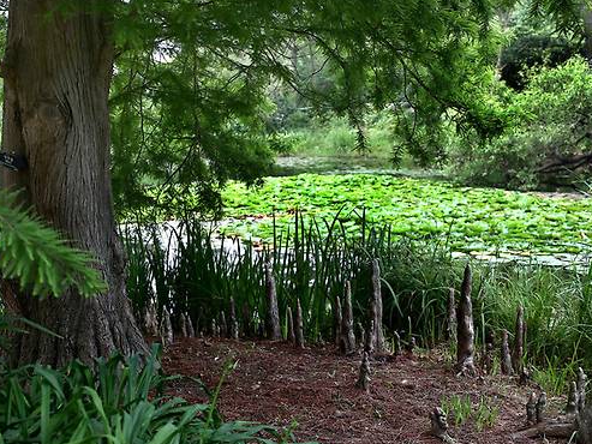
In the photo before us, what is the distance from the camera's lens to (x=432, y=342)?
11.5 ft

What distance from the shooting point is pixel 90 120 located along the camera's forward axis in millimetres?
2347

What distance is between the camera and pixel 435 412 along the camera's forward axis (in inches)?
85.5

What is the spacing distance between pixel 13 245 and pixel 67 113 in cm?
140

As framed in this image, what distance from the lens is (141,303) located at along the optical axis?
3.58 metres

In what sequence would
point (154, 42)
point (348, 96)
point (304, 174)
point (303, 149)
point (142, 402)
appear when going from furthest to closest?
1. point (303, 149)
2. point (304, 174)
3. point (348, 96)
4. point (154, 42)
5. point (142, 402)

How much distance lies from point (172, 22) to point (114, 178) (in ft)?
4.37

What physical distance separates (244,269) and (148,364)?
1.76 m

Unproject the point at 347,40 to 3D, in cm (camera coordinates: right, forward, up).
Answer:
(20, 280, 69)

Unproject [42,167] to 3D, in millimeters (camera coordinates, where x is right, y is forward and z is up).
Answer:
(-769, 2282, 166)

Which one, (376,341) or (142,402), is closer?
(142,402)

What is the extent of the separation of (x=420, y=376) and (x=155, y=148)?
168 cm

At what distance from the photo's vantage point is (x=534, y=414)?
2.37 metres

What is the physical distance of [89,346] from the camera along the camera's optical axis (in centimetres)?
232

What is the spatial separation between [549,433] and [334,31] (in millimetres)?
1574

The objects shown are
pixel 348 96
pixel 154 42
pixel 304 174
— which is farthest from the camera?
pixel 304 174

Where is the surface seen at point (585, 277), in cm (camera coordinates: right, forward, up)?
(139, 352, -27)

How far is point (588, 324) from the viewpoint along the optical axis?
325cm

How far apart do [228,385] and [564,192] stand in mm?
8913

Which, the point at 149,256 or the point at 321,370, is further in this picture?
the point at 149,256

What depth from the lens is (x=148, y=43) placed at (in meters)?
2.56

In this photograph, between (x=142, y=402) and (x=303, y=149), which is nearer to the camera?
(x=142, y=402)

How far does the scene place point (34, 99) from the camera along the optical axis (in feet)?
7.39
